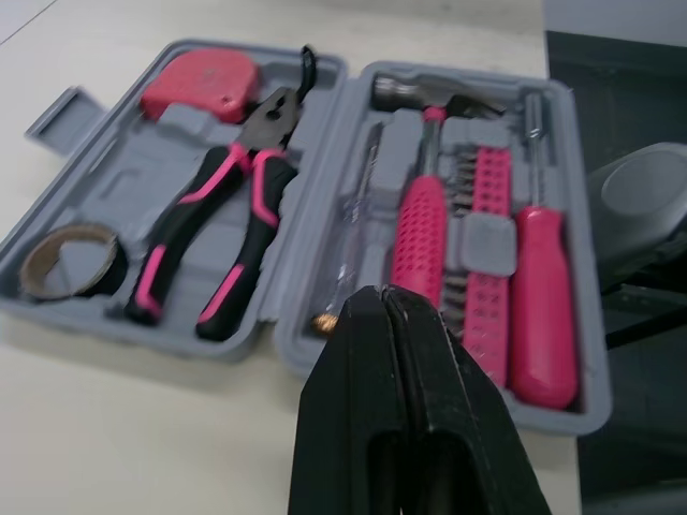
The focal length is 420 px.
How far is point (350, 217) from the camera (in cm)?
20.3
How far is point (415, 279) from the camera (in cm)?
17.6
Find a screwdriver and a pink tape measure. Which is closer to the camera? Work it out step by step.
Screwdriver: pixel (541, 299), depth ≈ 17.2 cm
Pink tape measure: pixel (210, 90), depth ≈ 24.4 cm
Comparison: 17.2 < 24.4
Answer: screwdriver
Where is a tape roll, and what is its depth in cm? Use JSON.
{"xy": [71, 264], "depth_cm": 18.5}
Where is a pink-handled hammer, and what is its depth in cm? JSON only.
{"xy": [424, 203], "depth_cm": 19.7}
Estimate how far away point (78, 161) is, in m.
0.213
